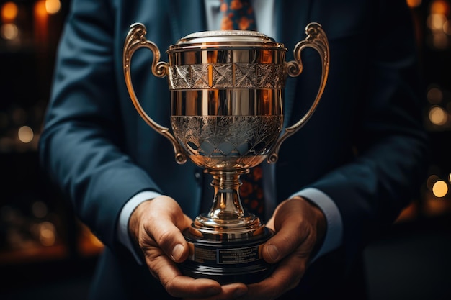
Q: I'm curious how long the trophy at (226, 131) is.
A) 30.4 centimetres
B) 15.0 centimetres
C) 124.5 centimetres
D) 61.6 centimetres
A: A
Q: From where the camera stands, is the trophy lid at (226, 40) or the orange patterned tie at (253, 192) closer?
A) the orange patterned tie
B) the trophy lid
A: B
Q: wondering how long the trophy handle at (157, 70) is
A) 8.4 centimetres
B) 17.8 centimetres
A: B
Q: What is the longest dimension of the trophy lid at (226, 40)?
A) 8.5 centimetres
B) 5.4 centimetres
C) 3.4 centimetres
D) 13.6 centimetres
A: D
